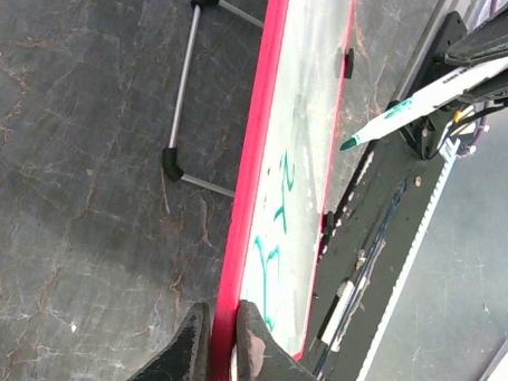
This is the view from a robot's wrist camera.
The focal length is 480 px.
Suppose someone insists the thin metal leg at (247, 17) is not closer to the camera than the marker at (467, 77). Are they right or wrong? Answer: right
For a person standing where the camera is and facing the same way, which hand, left or right, is farther from the marker at (467, 77)? Answer: left
Suppose you list the objects from nearest to farthest relative to the camera. Is the marker at (467, 77) listed later than the thin metal leg at (247, 17)? Answer: no
Using the usual image convention with the origin at the top-left corner, which has a greater row index: the thin metal leg at (247, 17) or the marker at (467, 77)? Answer: the marker
If a robot used the marker at (467, 77)'s position as its estimate of where the thin metal leg at (247, 17) is, which way would that estimate be off in the image, right or left? Answer: right
